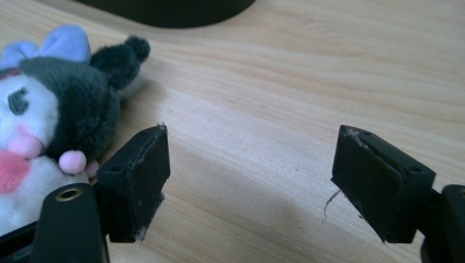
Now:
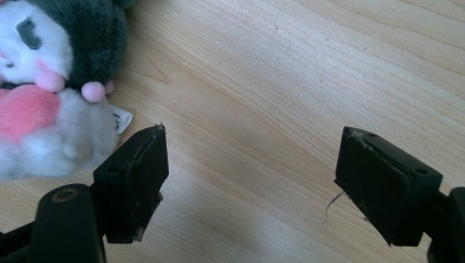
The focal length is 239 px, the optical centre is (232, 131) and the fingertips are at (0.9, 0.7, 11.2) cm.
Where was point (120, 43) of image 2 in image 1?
[110, 115]
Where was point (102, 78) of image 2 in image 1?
[85, 149]
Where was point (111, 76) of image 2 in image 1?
[96, 150]
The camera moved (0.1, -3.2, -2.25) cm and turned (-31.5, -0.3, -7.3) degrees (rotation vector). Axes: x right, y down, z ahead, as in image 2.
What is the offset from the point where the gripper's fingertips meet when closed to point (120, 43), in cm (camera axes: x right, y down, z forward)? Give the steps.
Match in image 1: (110, 115)
Lens distortion: small
With the camera's turn undone = (110, 115) rotated by (31.5, 0.3, 7.3) degrees = (95, -59)
Parallax in y = -59 − 43 = -102 px
Pixels from centre = -59 − 131 = -190 px
Depth = (focal length × move down − pixels from centre × move ahead) / parallax = (239 × (-3.2) − (-190) × (-2.25)) / (-102) = (-764.8 − 427.5) / (-102) = -1192.3 / (-102) = 11.7 cm
Right of the camera = (x − centre x) × depth / focal length = (120 − 232) × 11.7 / 239 = -5.5 cm
Down from the camera = (y − centre y) × depth / focal length = (43 − 131) × 11.7 / 239 = -4.3 cm
Offset = (right, down, depth) − fingertips = (-5.5, -4.3, 11.7) − (0.9, 0.7, 11.2) = (-6.4, -5.0, 0.5) cm
Would closing now pinch that exact spot? no
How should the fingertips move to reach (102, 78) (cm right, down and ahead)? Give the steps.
Match in image 1: (85, 149)
Lens distortion: small
With the camera's turn undone = (85, 149) rotated by (31.5, 0.3, 7.3) degrees = (73, -15)
Parallax in y = -15 − 78 = -93 px
Pixels from centre = -15 − 131 = -146 px
Depth = (focal length × move down − pixels from centre × move ahead) / parallax = (239 × (-3.2) − (-146) × (-2.25)) / (-93) = (-764.8 − 328.5) / (-93) = -1093.3 / (-93) = 11.8 cm
Right of the camera = (x − centre x) × depth / focal length = (102 − 232) × 11.8 / 239 = -6.4 cm
Down from the camera = (y − centre y) × depth / focal length = (78 − 131) × 11.8 / 239 = -2.6 cm
Offset = (right, down, depth) − fingertips = (-6.4, -2.6, 11.8) − (0.9, 0.7, 11.2) = (-7.3, -3.3, 0.6) cm
Would closing now pinch that exact spot? no
